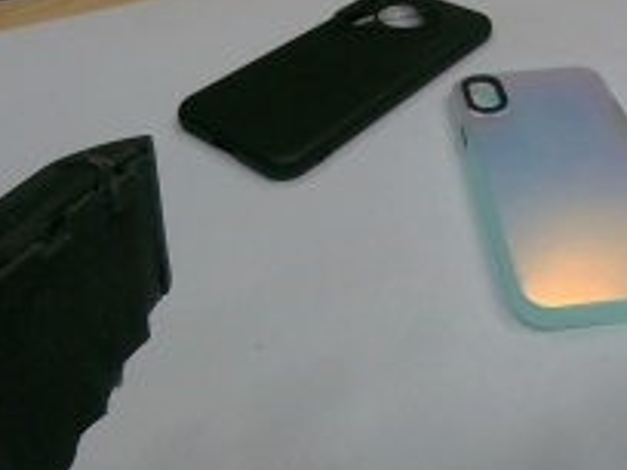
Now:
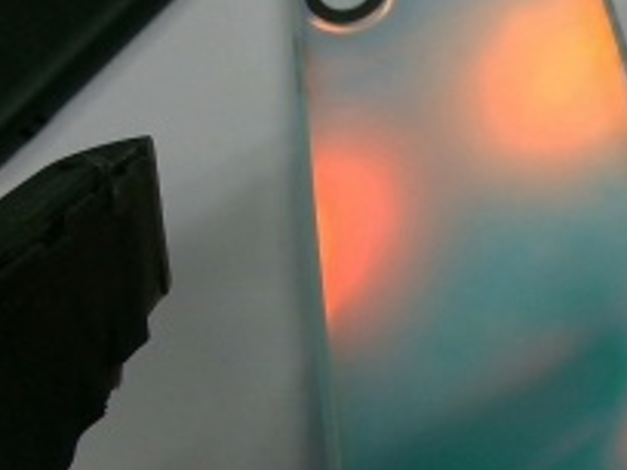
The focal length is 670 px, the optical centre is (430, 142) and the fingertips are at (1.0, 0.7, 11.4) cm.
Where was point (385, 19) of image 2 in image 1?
[508, 113]
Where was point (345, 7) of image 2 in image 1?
[488, 107]
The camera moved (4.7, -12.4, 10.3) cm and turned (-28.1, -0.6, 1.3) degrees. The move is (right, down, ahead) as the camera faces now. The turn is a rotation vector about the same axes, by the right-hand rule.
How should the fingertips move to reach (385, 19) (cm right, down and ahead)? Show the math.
Match in image 1: (508, 113)
Lens distortion: small
Without the rotation = (508, 113) rotated by (28.1, 0.6, -1.3) degrees = (523, -257)
Parallax in y = -257 - 19 = -276 px
Pixels from centre = -257 - 142 = -399 px
Depth = (focal length · move down - pixels from centre · move ahead) / parallax = (670 · (-12.4) - (-399) · 10.3) / (-276) = (-8308 - (-4109.7)) / (-276) = -4198.3 / (-276) = 15.2 cm
Right of the camera = (x - centre x) · depth / focal length = (385 - 430) · 15.2 / 670 = -1.0 cm
Down from the camera = (y - centre y) · depth / focal length = (19 - 142) · 15.2 / 670 = -2.8 cm
From the fingertips = (right, down, depth) - fingertips = (-1.0, -2.8, 15.2) - (1.0, 0.7, 11.4) = (-2.0, -3.5, 3.8) cm
Between the fingers? no
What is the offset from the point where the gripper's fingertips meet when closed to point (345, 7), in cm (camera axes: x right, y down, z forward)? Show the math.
Match in image 1: (488, 107)
Lens distortion: small
Without the rotation = (488, 107) rotated by (28.1, 0.6, -1.3) degrees = (500, -264)
Parallax in y = -264 - 7 = -271 px
Pixels from centre = -264 - 142 = -406 px
Depth = (focal length · move down - pixels from centre · move ahead) / parallax = (670 · (-12.4) - (-406) · 10.3) / (-271) = (-8308 - (-4181.8)) / (-271) = -4126.2 / (-271) = 15.2 cm
Right of the camera = (x - centre x) · depth / focal length = (345 - 430) · 15.2 / 670 = -1.9 cm
Down from the camera = (y - centre y) · depth / focal length = (7 - 142) · 15.2 / 670 = -3.1 cm
From the fingertips = (right, down, depth) - fingertips = (-1.9, -3.1, 15.2) - (1.0, 0.7, 11.4) = (-2.9, -3.8, 3.8) cm
Between the fingers? no
